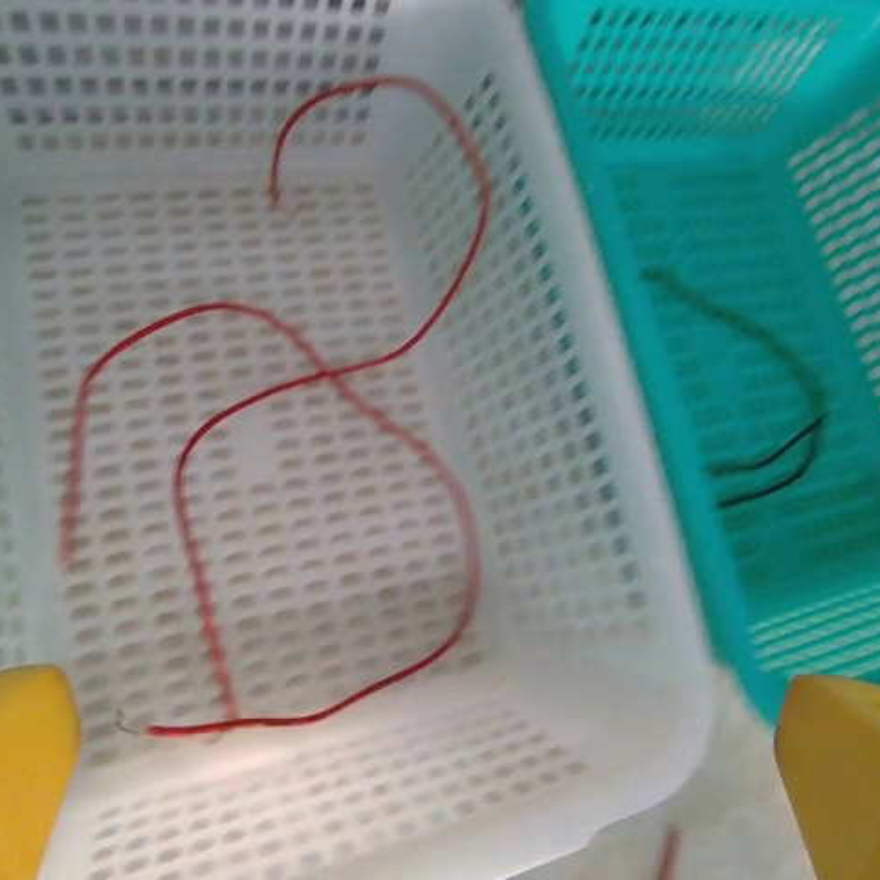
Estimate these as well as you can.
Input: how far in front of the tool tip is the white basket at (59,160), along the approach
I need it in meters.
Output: 0.284 metres.
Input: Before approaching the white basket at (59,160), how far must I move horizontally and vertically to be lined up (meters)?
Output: 0.170 metres left, then 0.046 metres up.
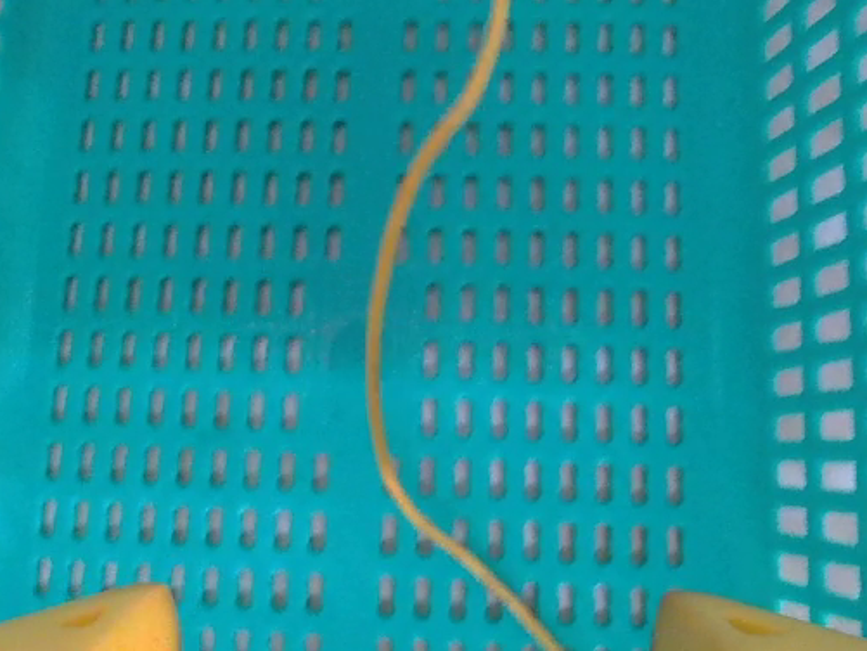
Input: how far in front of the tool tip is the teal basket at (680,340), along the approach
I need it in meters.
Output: 0.092 metres.
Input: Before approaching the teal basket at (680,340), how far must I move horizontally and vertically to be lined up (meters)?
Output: 0.068 metres right, then 0.004 metres up.
